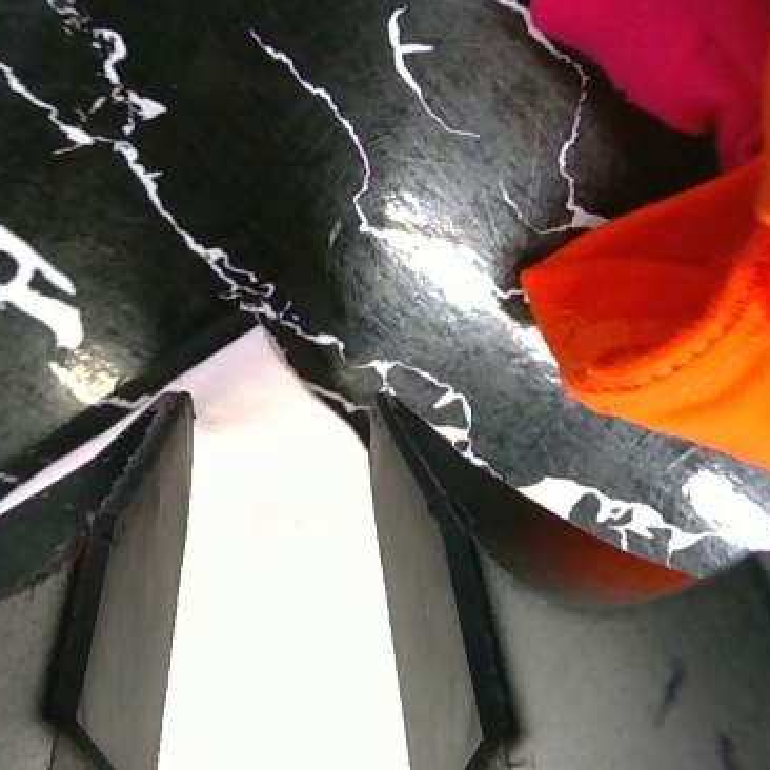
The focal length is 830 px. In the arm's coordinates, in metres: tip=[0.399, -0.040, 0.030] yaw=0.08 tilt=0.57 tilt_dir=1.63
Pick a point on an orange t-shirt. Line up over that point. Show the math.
Orange t-shirt: pixel (756, 316)
Where the gripper would land: (276, 374)
Error right in the image ~ 0.075 m
Error up in the image ~ 0.023 m
Image right, in the arm's axes = (cos(yaw), sin(yaw)) = (cos(0.08), sin(0.08)) = (0.997, 0.080)
Image up, in the arm's axes = (-sin(yaw), cos(yaw)) = (-0.080, 0.997)
Move = error right * image right + error up * image up = 0.075 * (0.997, 0.080) + 0.023 * (-0.080, 0.997) = (0.073, 0.029) m
Goal = tip + move = (0.399, -0.040) + (0.073, 0.029) = (0.472, -0.011) m
Length of the move = sqrt(0.073**2 + 0.029**2) = 0.079 m
Lined up to begin with (within 0.02 m)? 0.079 >= 0.02, so no
